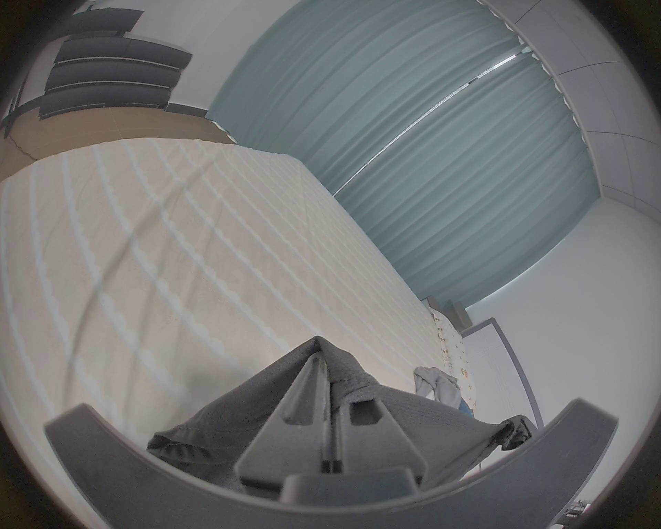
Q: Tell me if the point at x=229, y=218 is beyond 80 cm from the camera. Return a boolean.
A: false
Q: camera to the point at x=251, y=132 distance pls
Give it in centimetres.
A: 130.2 cm
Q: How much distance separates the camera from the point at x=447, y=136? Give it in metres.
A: 0.979 m
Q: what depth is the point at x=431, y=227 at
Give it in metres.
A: 1.314 m
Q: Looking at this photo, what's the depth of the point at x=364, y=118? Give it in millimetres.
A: 1075 mm
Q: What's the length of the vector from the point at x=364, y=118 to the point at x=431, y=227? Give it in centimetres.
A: 99.3 cm
